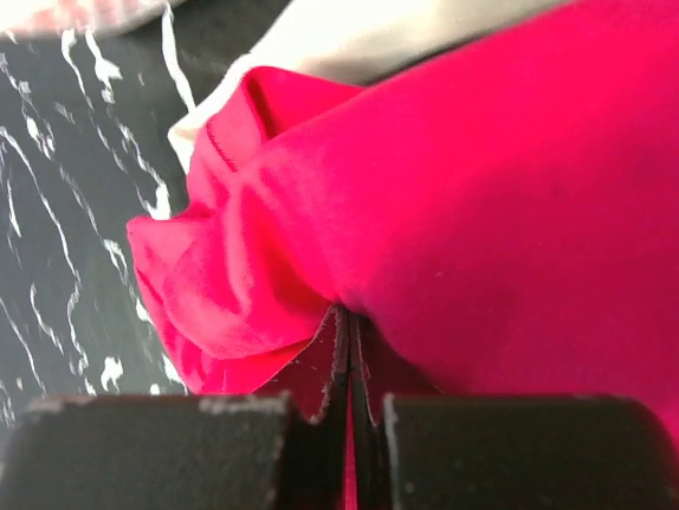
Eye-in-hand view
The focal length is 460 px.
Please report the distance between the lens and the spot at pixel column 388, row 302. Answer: 12.6 centimeters.
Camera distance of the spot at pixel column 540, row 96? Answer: The camera is 12.6 centimeters from the spot at pixel column 540, row 96.
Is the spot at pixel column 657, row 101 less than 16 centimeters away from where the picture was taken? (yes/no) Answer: yes
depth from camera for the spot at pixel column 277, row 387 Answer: Roughly 8.3 centimeters.
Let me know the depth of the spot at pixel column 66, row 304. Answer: 25.8 centimeters from the camera.
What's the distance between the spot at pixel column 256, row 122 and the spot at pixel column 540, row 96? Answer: I get 8.5 centimeters.
